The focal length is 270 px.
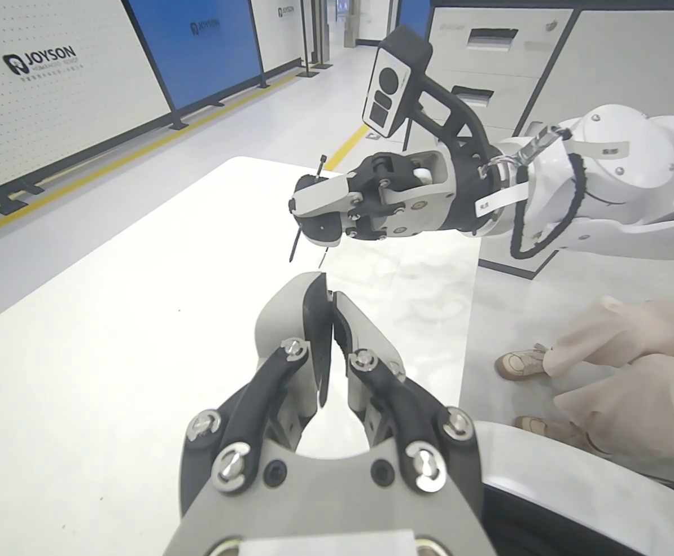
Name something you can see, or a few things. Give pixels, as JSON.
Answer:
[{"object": "thin black strap", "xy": [323, 384]}, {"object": "thin black zip tie", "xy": [296, 240]}]

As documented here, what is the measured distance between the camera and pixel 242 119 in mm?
2116

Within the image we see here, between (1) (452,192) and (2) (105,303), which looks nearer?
(1) (452,192)

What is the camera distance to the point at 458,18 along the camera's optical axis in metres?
0.726

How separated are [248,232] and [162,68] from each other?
7.531 feet

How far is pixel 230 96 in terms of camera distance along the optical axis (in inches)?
94.61

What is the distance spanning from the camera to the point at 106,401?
0.254 m

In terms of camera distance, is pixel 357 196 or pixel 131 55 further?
pixel 131 55

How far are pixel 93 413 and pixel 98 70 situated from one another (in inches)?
91.62

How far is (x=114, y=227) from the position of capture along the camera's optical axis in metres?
1.316

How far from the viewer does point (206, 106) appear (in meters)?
2.232

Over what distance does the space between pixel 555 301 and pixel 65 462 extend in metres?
1.474

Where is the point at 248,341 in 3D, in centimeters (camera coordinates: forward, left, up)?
(30.3, 10.9, -7.9)

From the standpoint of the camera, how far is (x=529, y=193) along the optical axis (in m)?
0.204

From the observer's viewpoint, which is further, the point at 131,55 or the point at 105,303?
the point at 131,55

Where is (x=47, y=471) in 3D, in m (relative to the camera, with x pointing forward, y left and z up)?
(0.209, 0.274, -0.181)

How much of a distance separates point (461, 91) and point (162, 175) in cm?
168.8

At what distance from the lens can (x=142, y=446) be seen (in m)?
0.228
